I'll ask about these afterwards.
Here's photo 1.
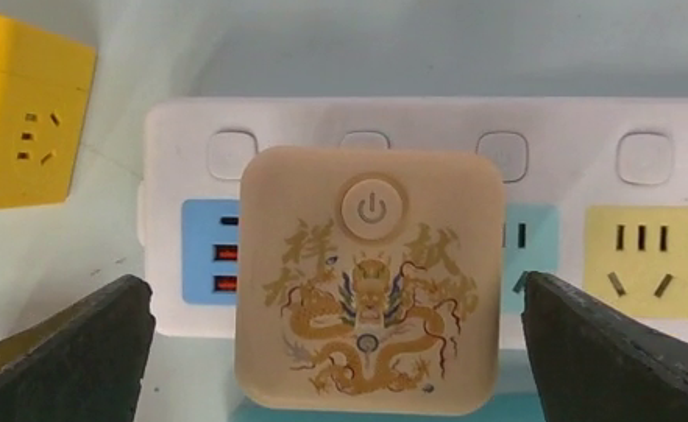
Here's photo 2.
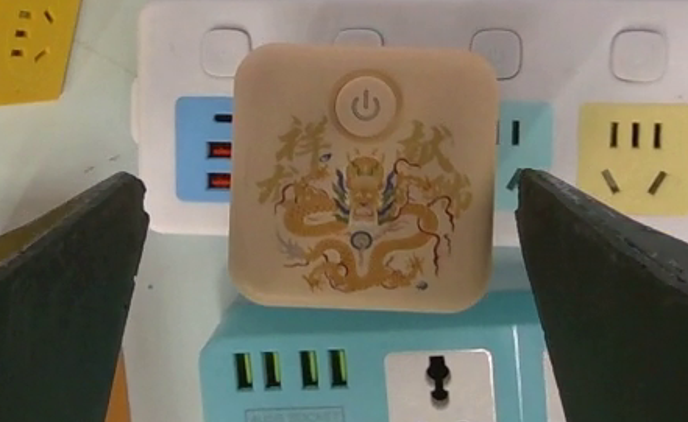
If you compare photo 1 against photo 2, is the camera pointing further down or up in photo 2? down
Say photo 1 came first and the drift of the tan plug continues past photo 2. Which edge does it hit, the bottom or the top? the top
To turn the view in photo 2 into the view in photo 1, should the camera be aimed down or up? up
